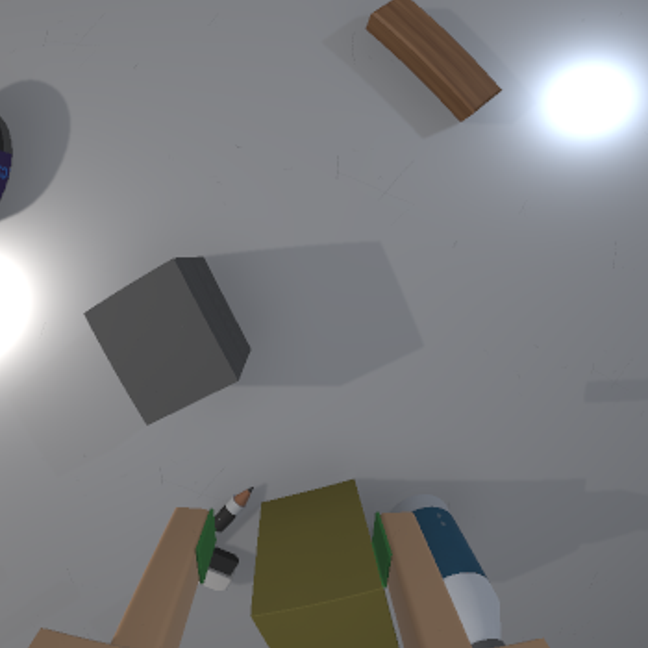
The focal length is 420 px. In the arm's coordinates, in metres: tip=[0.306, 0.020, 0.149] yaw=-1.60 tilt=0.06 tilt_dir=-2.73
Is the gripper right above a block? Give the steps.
Block: pixel (171, 337)
Going straight down, the gripper lands at: (291, 391)
Offset right in the picture ≈ -0.051 m
Offset up in the picture ≈ 0.042 m
Picture right, in the arm's axes = (cos(yaw), sin(yaw)) = (cos(-1.60), sin(-1.60)) = (-0.029, -1.000)
Picture up, in the arm's axes = (-sin(yaw), cos(yaw)) = (1.000, -0.029)
Move = offset right * picture right + offset up * picture up = -0.051 * (-0.029, -1.000) + 0.042 * (1.000, -0.029) = (0.043, 0.050) m
New position = tip + move = (0.306, 0.020) + (0.043, 0.050) = (0.349, 0.070) m
Length of the move = sqrt(0.043^2 + 0.050^2) = 0.066 m
Lined up (within 0.02 m)? 0.066 >= 0.02, so no
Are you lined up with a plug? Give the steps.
Plug: pixel (221, 569)
Going straight down, the gripper lands at: (291, 391)
Offset right in the picture ≈ -0.046 m
Offset up in the picture ≈ -0.124 m
Picture right, in the arm's axes = (cos(yaw), sin(yaw)) = (cos(-1.60), sin(-1.60)) = (-0.029, -1.000)
Picture up, in the arm's axes = (-sin(yaw), cos(yaw)) = (1.000, -0.029)
Move = offset right * picture right + offset up * picture up = -0.046 * (-0.029, -1.000) + (-0.124) * (1.000, -0.029) = (-0.123, 0.050) m
New position = tip + move = (0.306, 0.020) + (-0.123, 0.050) = (0.183, 0.070) m
Length of the move = sqrt((-0.123)^2 + 0.050^2) = 0.133 m
Lined up (within 0.02 m)? 0.133 >= 0.02, so no
